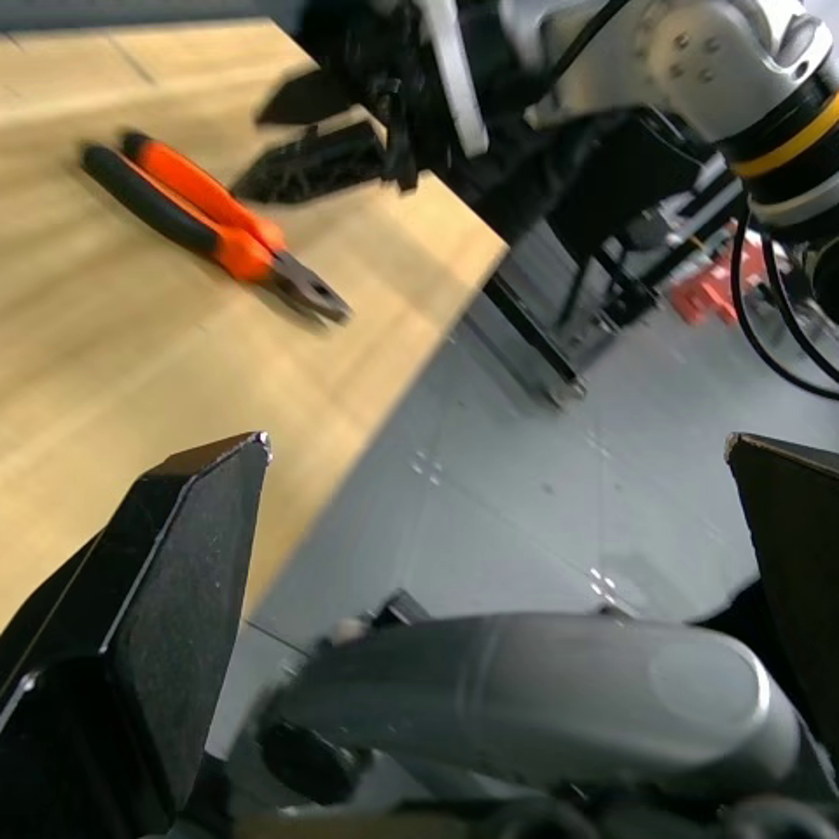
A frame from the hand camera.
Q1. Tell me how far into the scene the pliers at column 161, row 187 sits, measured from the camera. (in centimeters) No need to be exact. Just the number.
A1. 37

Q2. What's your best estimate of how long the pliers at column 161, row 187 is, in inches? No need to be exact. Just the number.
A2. 6

